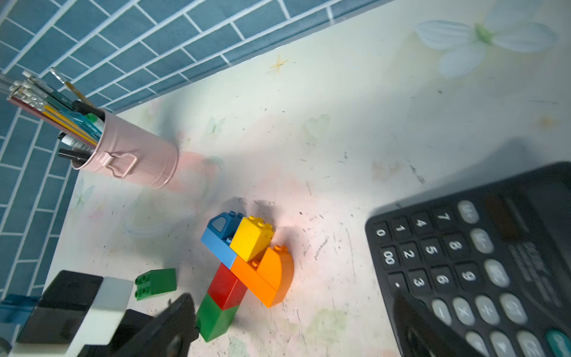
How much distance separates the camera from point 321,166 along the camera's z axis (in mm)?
261

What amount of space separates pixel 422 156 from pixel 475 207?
6.7 cm

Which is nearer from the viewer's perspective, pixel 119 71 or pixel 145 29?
pixel 145 29

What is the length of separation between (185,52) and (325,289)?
0.473m

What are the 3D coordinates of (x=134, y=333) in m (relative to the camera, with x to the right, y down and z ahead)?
(-0.135, 0.121, 0.175)

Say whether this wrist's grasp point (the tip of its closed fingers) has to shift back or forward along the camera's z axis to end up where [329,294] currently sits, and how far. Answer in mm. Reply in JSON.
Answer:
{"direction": "forward", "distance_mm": 124}

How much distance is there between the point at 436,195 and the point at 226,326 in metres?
0.280

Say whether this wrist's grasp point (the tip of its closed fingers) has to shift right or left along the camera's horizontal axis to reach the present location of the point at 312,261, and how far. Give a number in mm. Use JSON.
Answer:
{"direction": "right", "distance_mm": 28}

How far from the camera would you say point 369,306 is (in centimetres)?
20.0

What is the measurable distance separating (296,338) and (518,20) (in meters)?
0.389

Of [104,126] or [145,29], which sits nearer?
[104,126]

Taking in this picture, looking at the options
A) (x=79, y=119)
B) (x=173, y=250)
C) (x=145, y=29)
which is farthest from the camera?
(x=145, y=29)

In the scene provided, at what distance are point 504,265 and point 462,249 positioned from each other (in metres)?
0.025

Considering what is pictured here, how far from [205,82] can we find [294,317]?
1.434ft

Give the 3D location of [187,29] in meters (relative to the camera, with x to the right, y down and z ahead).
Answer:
(-0.183, -0.262, 0.363)

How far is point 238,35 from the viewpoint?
0.366 meters

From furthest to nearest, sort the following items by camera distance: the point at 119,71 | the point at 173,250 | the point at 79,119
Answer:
the point at 119,71 > the point at 173,250 > the point at 79,119

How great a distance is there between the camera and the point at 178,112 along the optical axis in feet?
1.450

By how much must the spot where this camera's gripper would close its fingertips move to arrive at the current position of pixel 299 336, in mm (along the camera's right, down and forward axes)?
(12, 105, 126)

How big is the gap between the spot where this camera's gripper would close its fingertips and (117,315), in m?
0.130

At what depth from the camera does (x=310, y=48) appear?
322 mm

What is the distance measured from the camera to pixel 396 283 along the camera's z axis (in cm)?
18.3

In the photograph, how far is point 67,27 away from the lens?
1.229 feet

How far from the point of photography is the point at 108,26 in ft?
1.207

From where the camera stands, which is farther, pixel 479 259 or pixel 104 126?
pixel 104 126

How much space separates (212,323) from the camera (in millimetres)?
233

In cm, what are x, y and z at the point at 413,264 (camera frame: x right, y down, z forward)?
(11.2, 6.6, 18.0)
